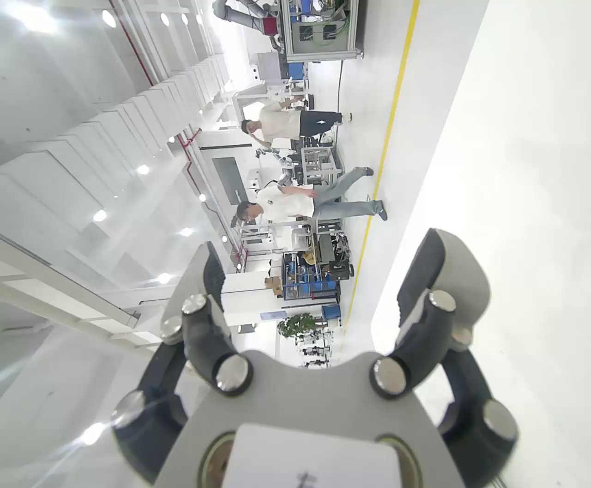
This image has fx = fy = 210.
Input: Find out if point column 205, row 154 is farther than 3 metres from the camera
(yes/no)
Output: yes
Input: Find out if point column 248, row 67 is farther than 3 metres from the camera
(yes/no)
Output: yes
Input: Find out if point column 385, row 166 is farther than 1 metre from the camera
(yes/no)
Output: yes
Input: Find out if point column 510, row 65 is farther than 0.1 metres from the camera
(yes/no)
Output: yes
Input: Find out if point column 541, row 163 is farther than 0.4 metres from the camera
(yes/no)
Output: no
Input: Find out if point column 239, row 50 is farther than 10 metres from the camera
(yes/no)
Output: no
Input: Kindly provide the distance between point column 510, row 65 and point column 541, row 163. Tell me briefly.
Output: Somewhere around 0.11 metres.
